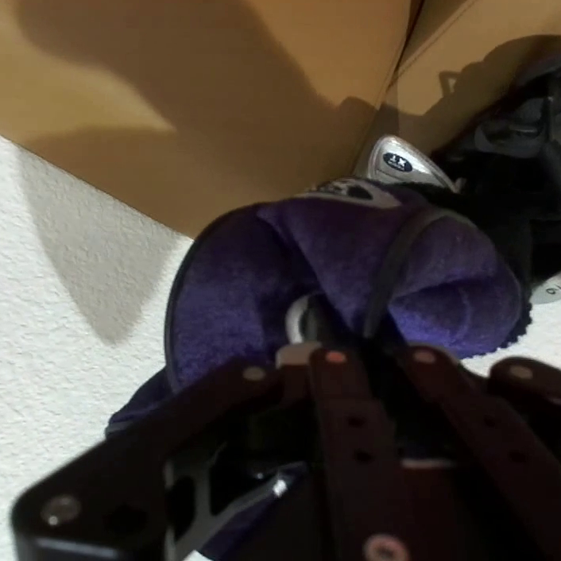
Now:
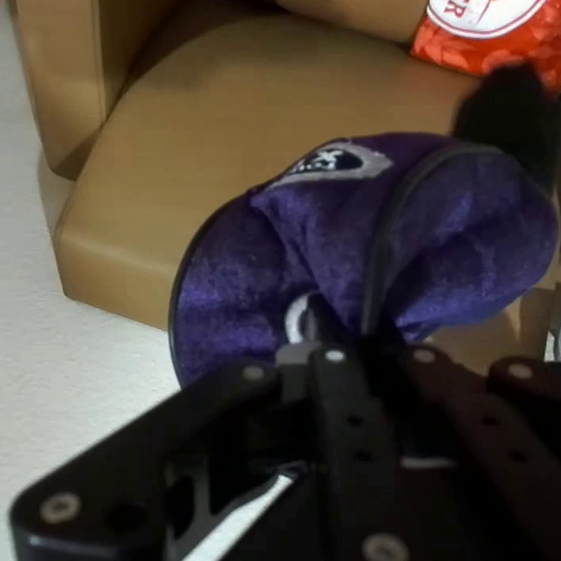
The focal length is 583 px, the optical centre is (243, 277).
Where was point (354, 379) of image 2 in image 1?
on the gripper
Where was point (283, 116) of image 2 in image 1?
out of view
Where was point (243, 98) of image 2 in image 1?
out of view
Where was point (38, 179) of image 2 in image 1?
out of view
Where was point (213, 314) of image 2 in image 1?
moved
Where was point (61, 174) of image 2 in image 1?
out of view
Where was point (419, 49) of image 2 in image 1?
out of view
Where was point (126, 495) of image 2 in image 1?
on the gripper
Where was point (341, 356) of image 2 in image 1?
on the gripper
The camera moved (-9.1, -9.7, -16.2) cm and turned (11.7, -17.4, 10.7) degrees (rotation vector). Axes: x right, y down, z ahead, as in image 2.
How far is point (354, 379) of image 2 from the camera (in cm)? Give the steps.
Match in image 1: it moves with the camera, so can't triangulate
Depth ≈ 11.7 cm
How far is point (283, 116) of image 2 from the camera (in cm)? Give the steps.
Match in image 1: out of view, so can't triangulate
Depth ≈ 71.3 cm
